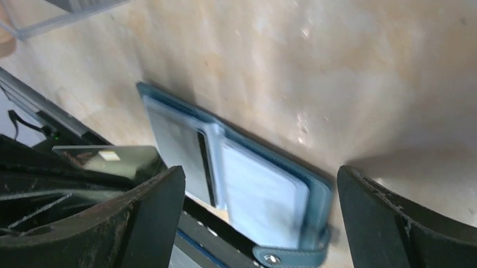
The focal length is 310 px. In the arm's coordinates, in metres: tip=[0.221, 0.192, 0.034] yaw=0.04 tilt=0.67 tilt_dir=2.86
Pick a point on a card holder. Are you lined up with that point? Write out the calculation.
Card holder: at (303, 257)
Going straight down, the gripper lands at: (288, 144)
Offset right in the image ≈ 0.027 m
Offset up in the image ≈ -0.060 m
Image right, in the arm's axes = (cos(yaw), sin(yaw)) = (cos(0.04), sin(0.04)) = (0.999, 0.040)
Image up, in the arm's axes = (-sin(yaw), cos(yaw)) = (-0.040, 0.999)
Move = offset right × image right + offset up × image up = 0.027 × (0.999, 0.040) + (-0.060) × (-0.040, 0.999) = (0.029, -0.059) m
Goal = tip + move = (0.221, 0.192) + (0.029, -0.059) = (0.250, 0.133) m
Distance to move = √(0.029² + (-0.059)²) = 0.066 m
Lined up (within 0.02 m)? 0.066 ≥ 0.02, so no
